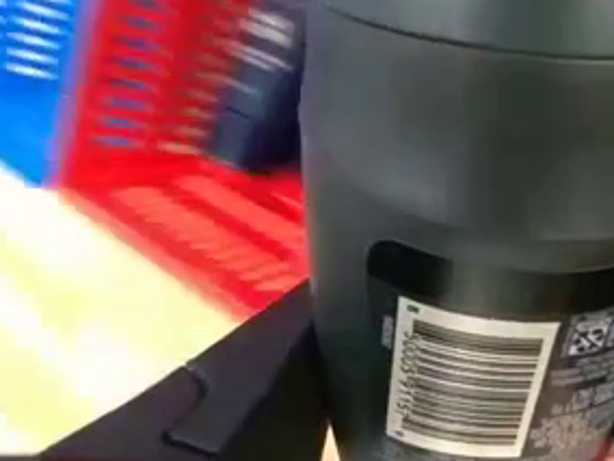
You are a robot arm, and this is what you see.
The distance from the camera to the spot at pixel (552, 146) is 60 mm.
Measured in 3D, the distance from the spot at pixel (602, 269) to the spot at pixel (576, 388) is 16 mm.
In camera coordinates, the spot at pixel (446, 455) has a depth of 81 mm.
